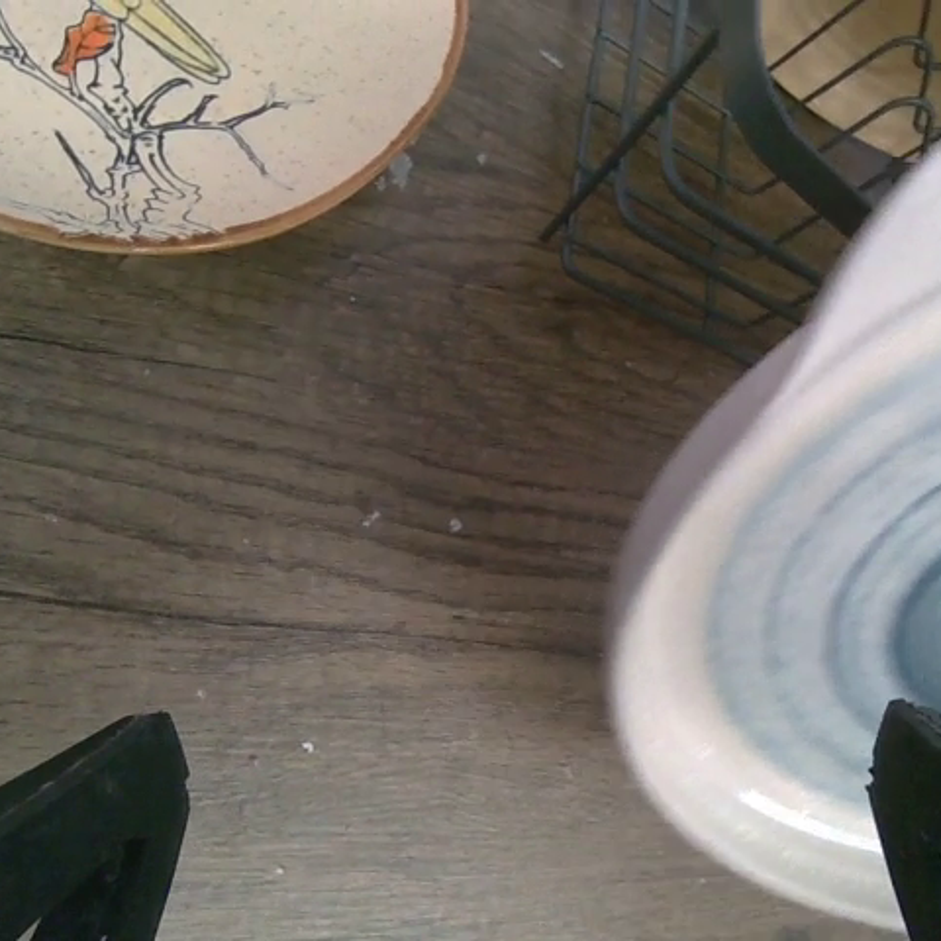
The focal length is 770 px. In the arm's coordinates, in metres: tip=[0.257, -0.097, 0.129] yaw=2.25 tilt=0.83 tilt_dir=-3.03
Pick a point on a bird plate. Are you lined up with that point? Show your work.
Bird plate: at (104, 126)
Spot straight below the gripper: (291, 709)
Offset right in the image ≈ -0.058 m
Offset up in the image ≈ 0.140 m
Image right, in the arm's axes = (cos(yaw), sin(yaw)) = (cos(2.25), sin(2.25)) = (-0.628, 0.778)
Image up, in the arm's axes = (-sin(yaw), cos(yaw)) = (-0.778, -0.628)
Move = offset right × image right + offset up × image up = -0.058 × (-0.628, 0.778) + 0.140 × (-0.778, -0.628) = (-0.072, -0.133) m
New position = tip + move = (0.257, -0.097) + (-0.072, -0.133) = (0.185, -0.230) m
Distance to move = √((-0.072)² + (-0.133)²) = 0.151 m
Lined up (within 0.02 m)? 0.151 ≥ 0.02, so no
